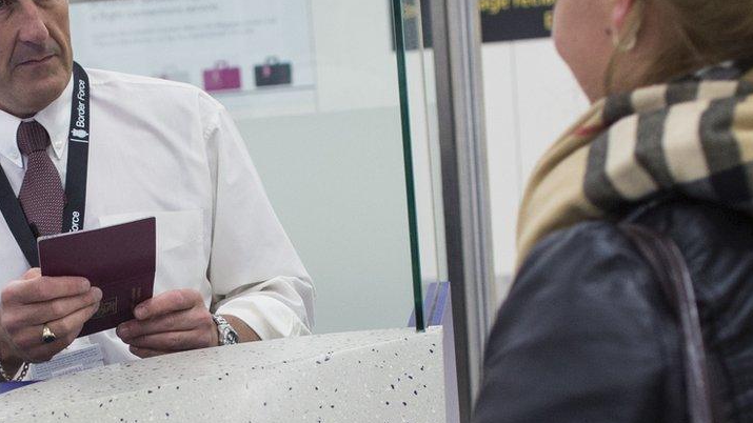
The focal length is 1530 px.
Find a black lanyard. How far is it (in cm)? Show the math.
Pixel: (68, 180)
Edges: (25, 264), (83, 65)
Span in the image = √((83 - 25)² + (264 - 65)²) = 207 px
Real span ≈ 29.7 cm
Distance = focal length × real span / span in the image = 1530 × 29.7 / 207 = 219.5 cm
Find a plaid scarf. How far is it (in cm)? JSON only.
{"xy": [739, 149], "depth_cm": 101.6}
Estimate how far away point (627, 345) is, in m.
1.025
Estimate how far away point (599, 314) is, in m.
1.033
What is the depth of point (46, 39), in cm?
217.6
